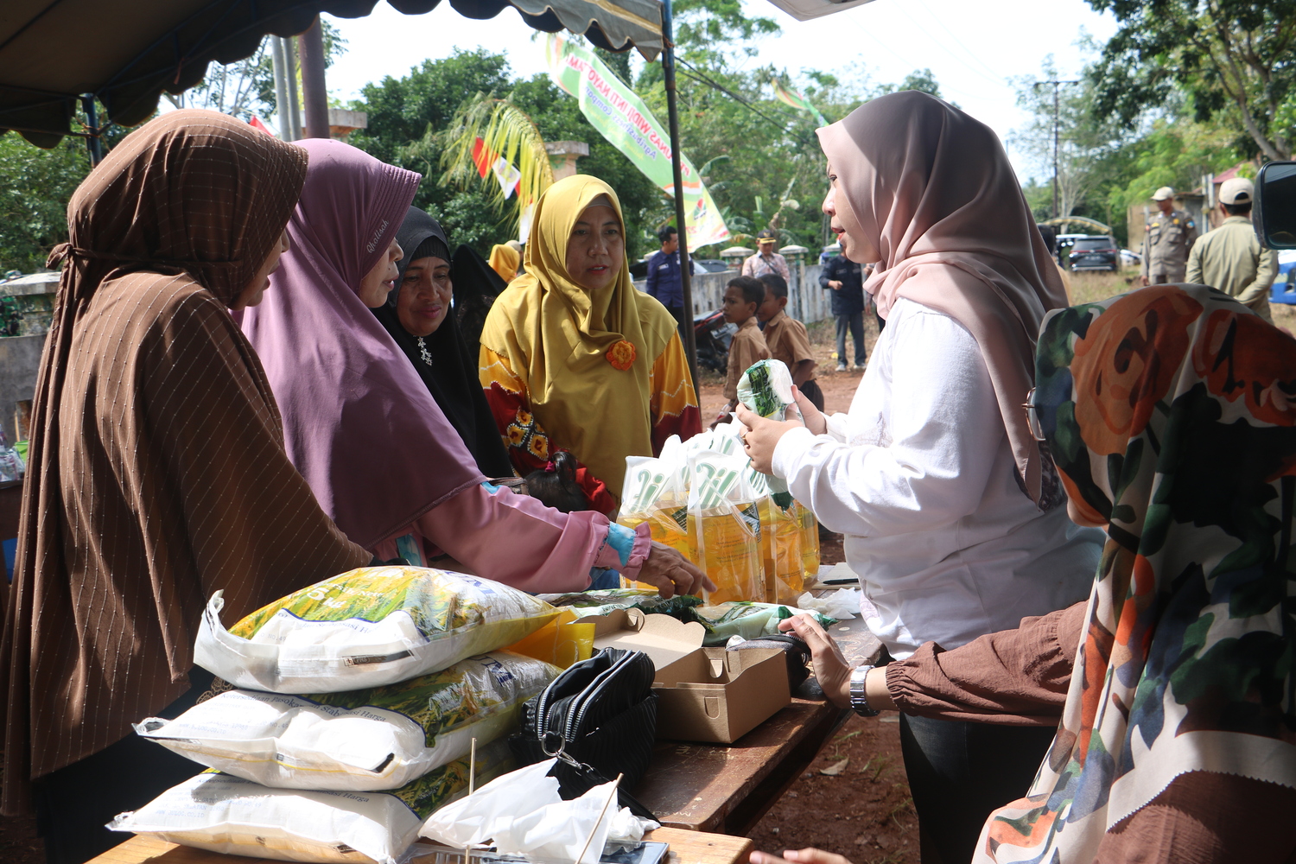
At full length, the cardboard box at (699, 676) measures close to 0.239 meters.
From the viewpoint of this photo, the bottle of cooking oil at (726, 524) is 1.864 meters away.
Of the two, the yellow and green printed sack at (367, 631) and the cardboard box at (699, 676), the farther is the cardboard box.
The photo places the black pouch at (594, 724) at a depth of 1.185 meters.
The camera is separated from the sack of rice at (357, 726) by 1.130 meters.
